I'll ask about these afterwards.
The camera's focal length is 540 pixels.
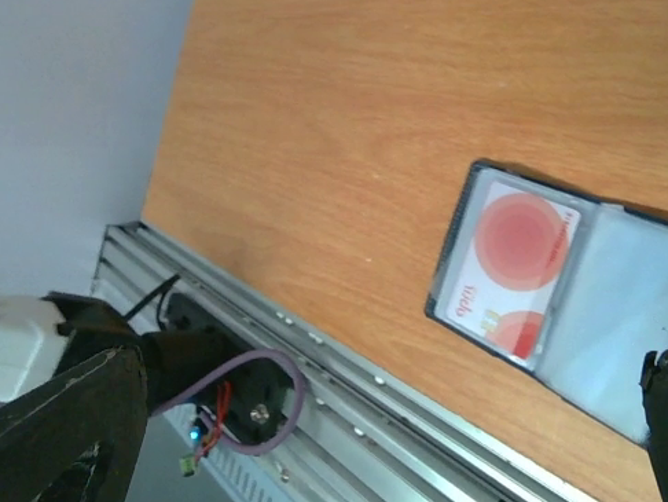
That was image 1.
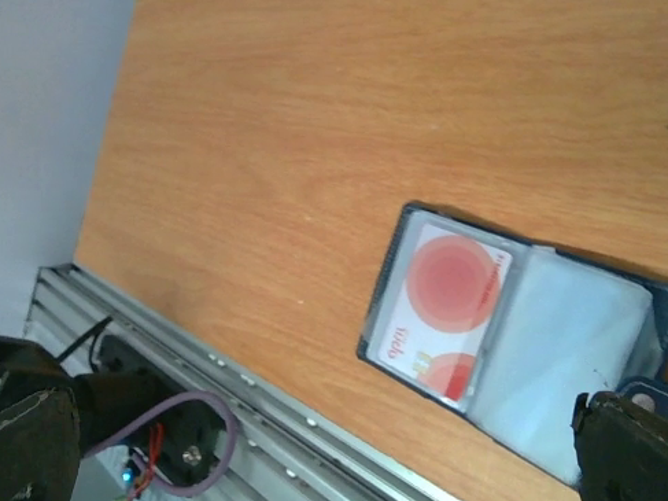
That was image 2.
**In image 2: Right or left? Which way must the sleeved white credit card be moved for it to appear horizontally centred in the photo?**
left

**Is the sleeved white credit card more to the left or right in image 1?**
right

